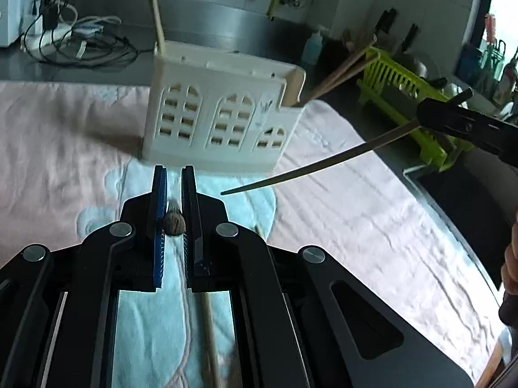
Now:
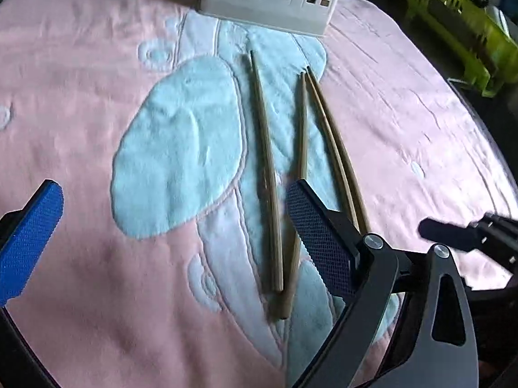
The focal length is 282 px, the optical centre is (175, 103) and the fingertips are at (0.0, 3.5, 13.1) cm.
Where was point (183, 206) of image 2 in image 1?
out of view
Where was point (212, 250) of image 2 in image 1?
out of view
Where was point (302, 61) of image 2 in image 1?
[250, 216]
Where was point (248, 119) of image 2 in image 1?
[191, 306]
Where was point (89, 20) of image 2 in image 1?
[24, 175]
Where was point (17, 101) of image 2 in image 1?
out of view
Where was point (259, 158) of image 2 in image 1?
[203, 345]
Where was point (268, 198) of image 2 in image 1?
[212, 378]
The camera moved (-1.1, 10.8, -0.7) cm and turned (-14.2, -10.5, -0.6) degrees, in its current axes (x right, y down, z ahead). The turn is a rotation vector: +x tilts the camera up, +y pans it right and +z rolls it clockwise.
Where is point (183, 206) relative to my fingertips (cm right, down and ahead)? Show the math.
Same point in image 1: out of view, so can't triangulate
Depth ≈ 17.4 cm
Right of the camera ≈ 0.5 cm
Down from the camera ≈ 6.7 cm
From the fingertips = (right, down, depth) − fingertips = (0.5, 6.7, 17.4) − (0.0, 3.5, 13.1) = (0.5, 3.2, 4.3) cm
Is that point where the fingertips would close? no
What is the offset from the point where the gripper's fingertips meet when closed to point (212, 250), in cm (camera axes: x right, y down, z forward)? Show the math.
Same point in image 1: out of view, so can't triangulate
Depth ≈ 15.4 cm
Right of the camera ≈ 2.2 cm
Down from the camera ≈ 9.0 cm
From the fingertips = (right, down, depth) − fingertips = (2.2, 9.0, 15.4) − (0.0, 3.5, 13.1) = (2.2, 5.5, 2.3) cm
Is that point where the fingertips would close? no
